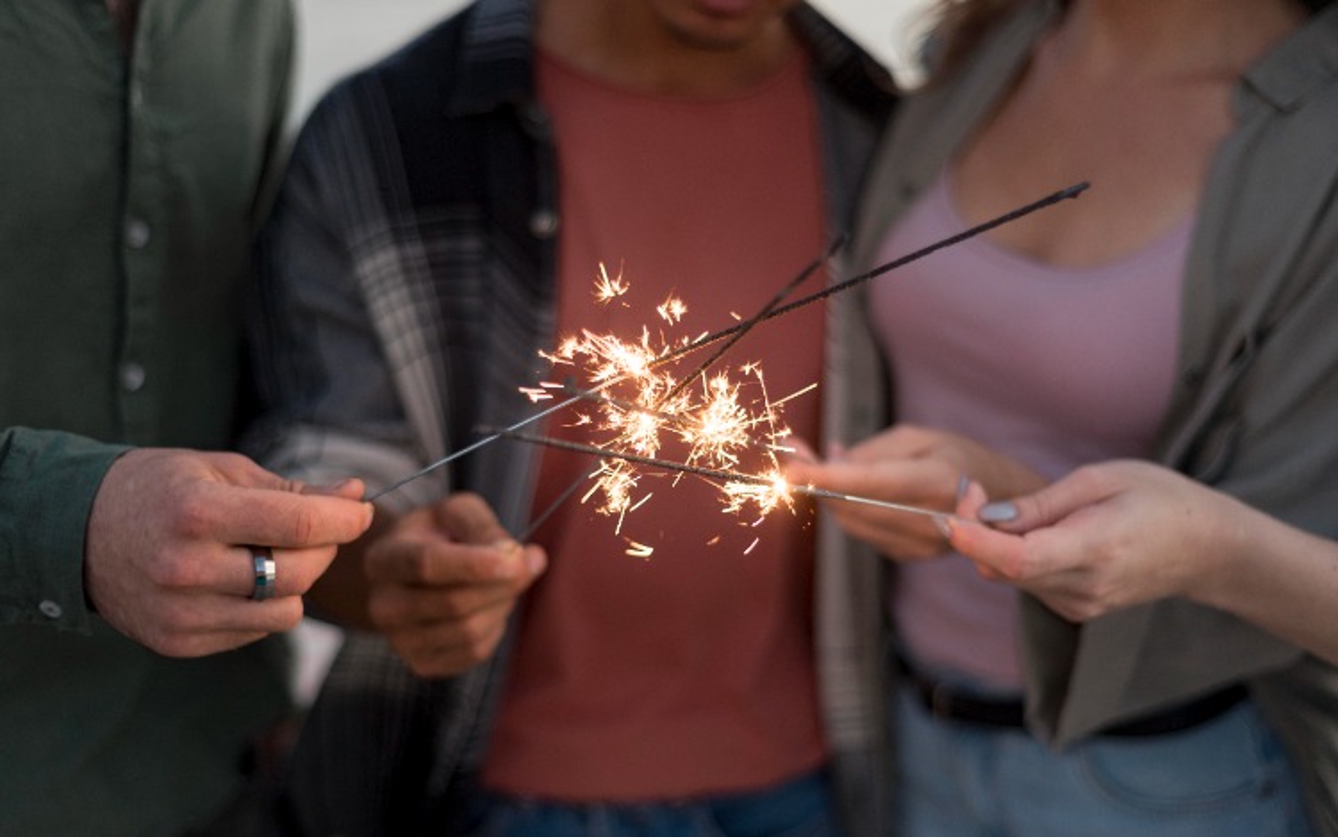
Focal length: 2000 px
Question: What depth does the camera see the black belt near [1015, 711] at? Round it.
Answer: 135 centimetres.

